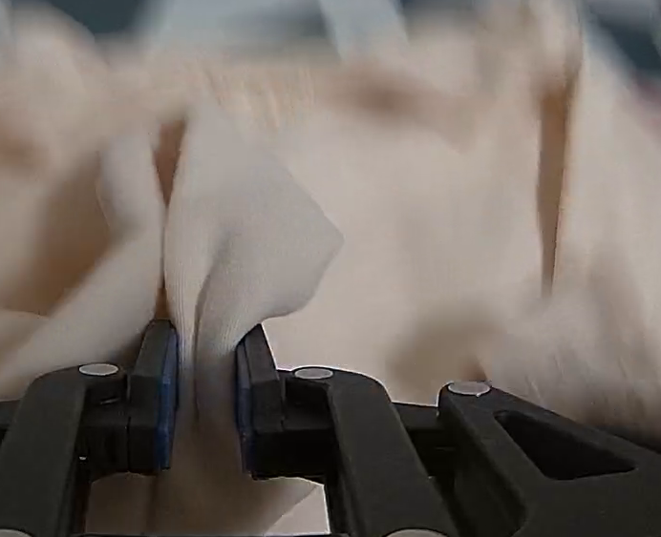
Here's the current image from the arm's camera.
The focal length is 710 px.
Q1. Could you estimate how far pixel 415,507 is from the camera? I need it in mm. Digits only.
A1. 75

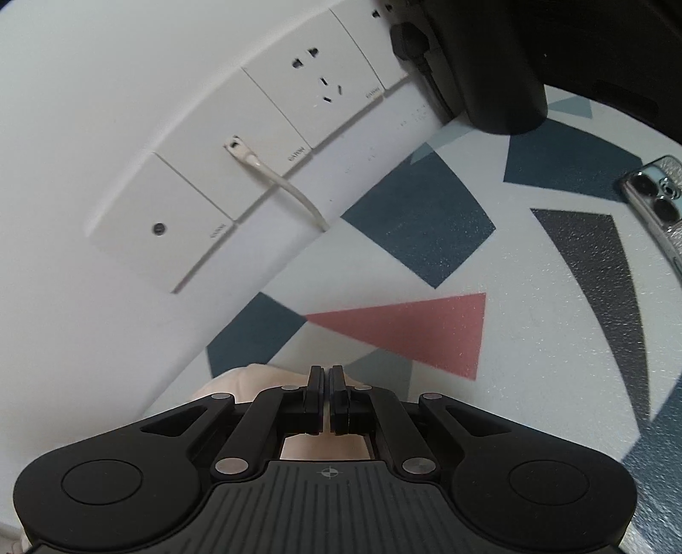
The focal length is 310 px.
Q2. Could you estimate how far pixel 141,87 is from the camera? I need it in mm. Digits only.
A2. 176

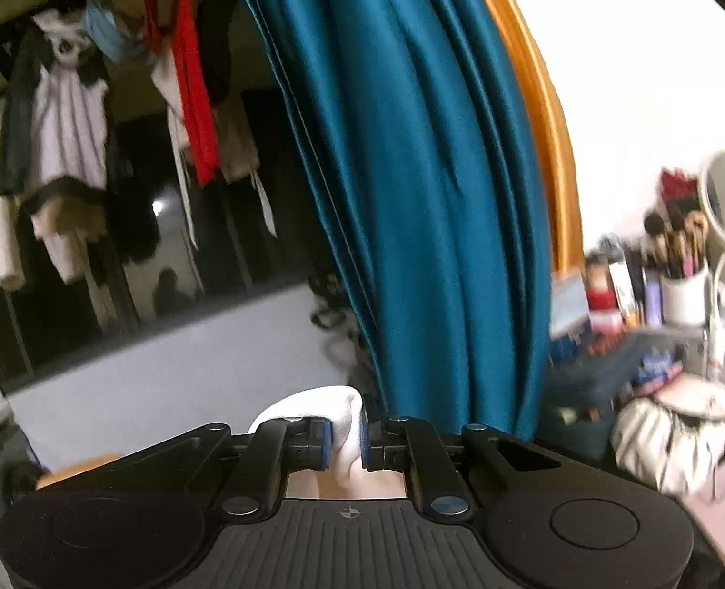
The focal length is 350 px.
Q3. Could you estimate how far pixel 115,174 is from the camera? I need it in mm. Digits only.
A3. 1234

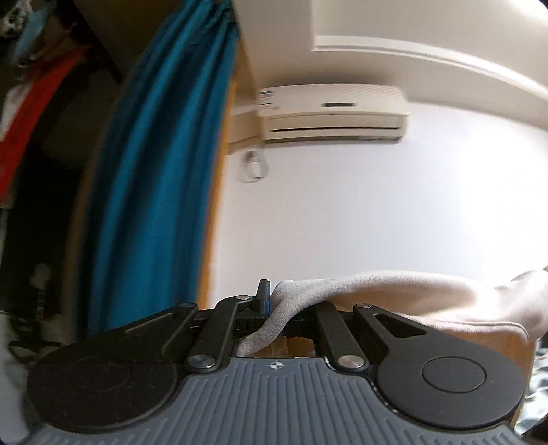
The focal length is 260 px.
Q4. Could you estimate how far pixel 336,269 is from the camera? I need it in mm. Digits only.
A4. 1020

